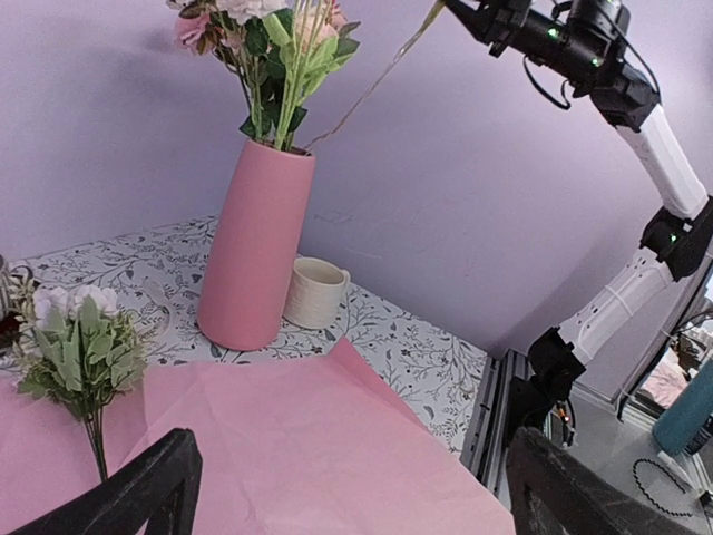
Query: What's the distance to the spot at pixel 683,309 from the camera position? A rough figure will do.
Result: 56 centimetres
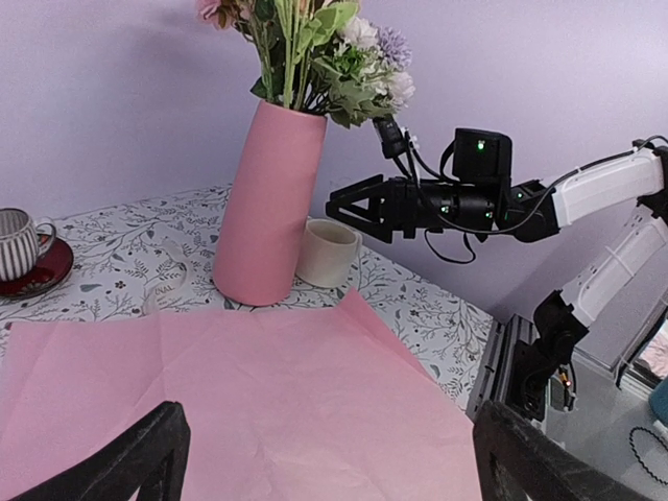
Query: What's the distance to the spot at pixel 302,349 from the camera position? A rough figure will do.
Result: 45 centimetres
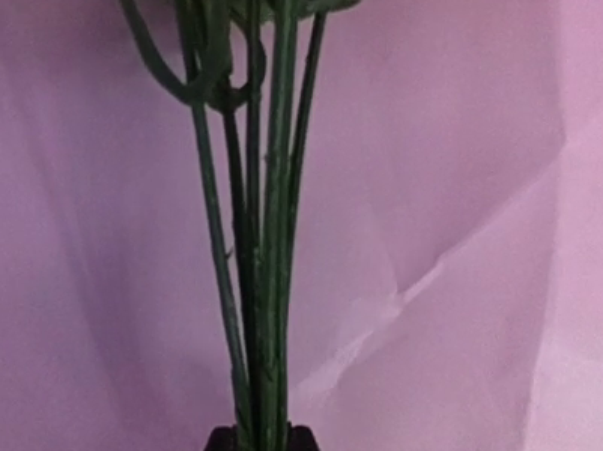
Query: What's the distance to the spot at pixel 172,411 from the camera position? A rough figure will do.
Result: 11 centimetres
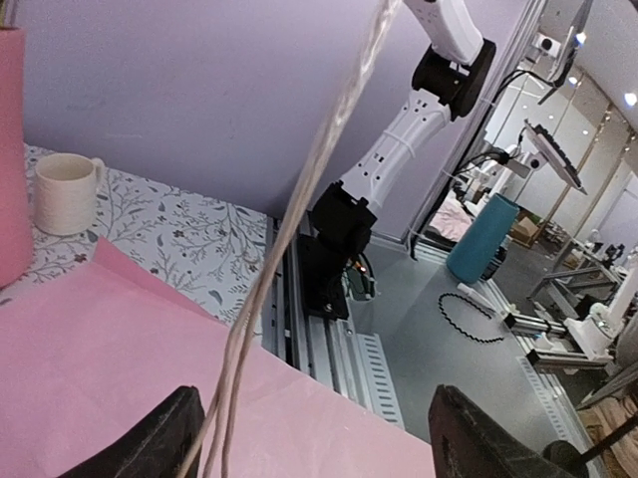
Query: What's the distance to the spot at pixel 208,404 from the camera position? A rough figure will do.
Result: 29 centimetres
